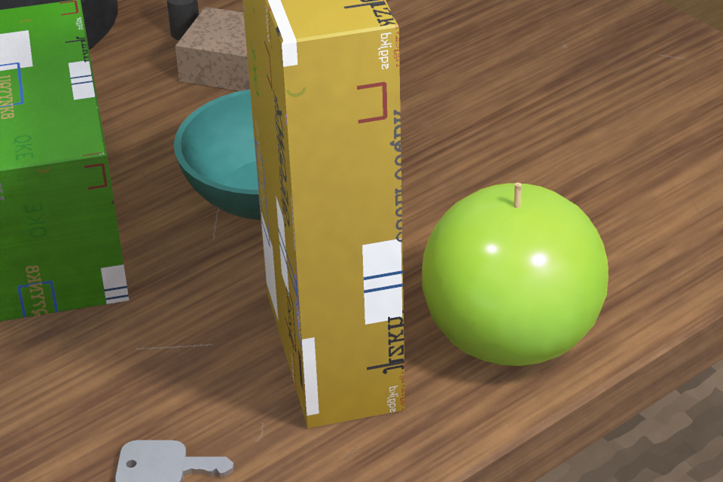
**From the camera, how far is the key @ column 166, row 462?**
611 millimeters

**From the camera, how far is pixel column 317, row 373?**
610 millimeters

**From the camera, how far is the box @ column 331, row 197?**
562 millimeters

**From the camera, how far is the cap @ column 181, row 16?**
841 millimeters

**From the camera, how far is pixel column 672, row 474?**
1559 millimeters

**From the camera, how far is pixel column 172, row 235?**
723 millimeters

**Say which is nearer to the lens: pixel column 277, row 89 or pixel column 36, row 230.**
pixel column 277, row 89

